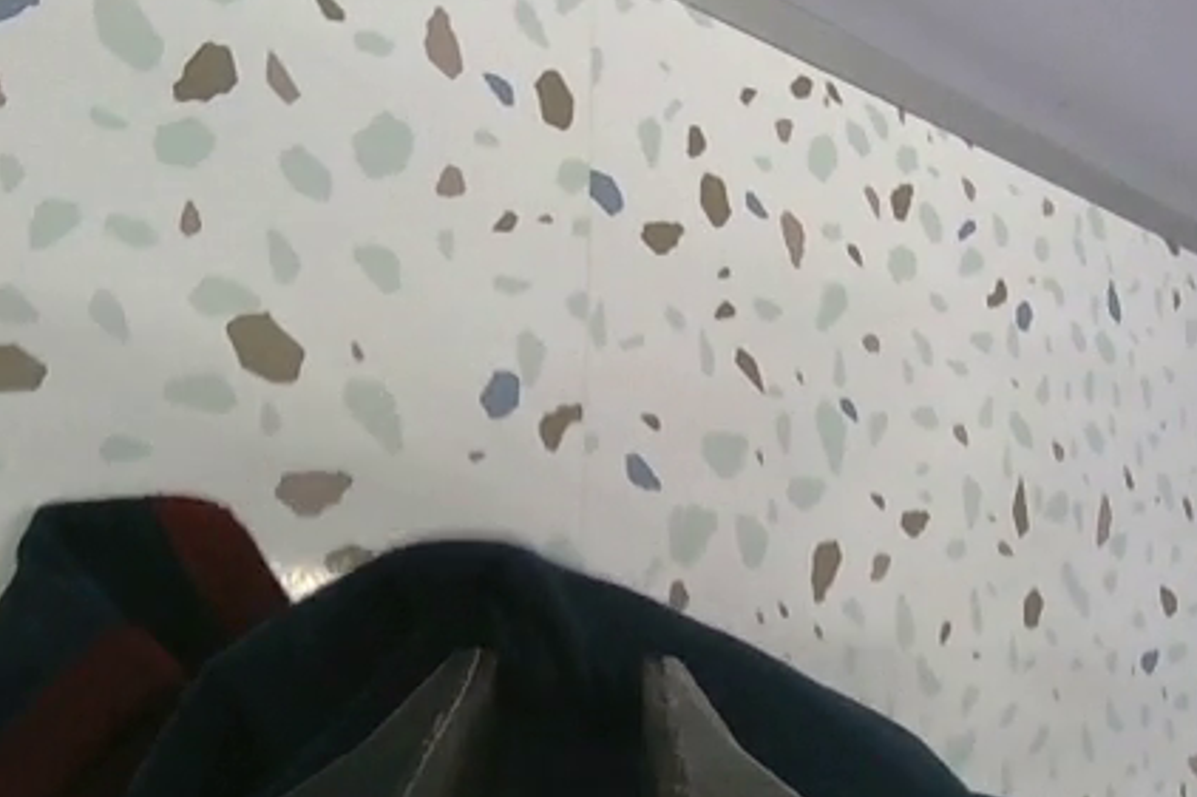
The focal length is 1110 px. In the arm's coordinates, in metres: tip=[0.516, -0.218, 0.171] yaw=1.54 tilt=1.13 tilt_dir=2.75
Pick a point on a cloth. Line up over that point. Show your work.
Cloth: pixel (146, 693)
Going straight down, the gripper lands at: (214, 675)
Gap right in the picture ≈ -0.015 m
Gap up in the picture ≈ -0.004 m
Picture right, in the arm's axes = (cos(yaw), sin(yaw)) = (cos(1.54), sin(1.54)) = (0.031, 1.000)
Picture up, in the arm's axes = (-sin(yaw), cos(yaw)) = (-1.000, 0.031)
Move = gap right × picture right + gap up × picture up = -0.015 × (0.031, 1.000) + (-0.004) × (-1.000, 0.031) = (0.004, -0.015) m
Target = tip + move = (0.516, -0.218) + (0.004, -0.015) = (0.520, -0.233) m
Length of the move = √(0.004² + (-0.015)²) = 0.016 m
Lined up already (within 0.02 m)? 0.016 < 0.02, so yes
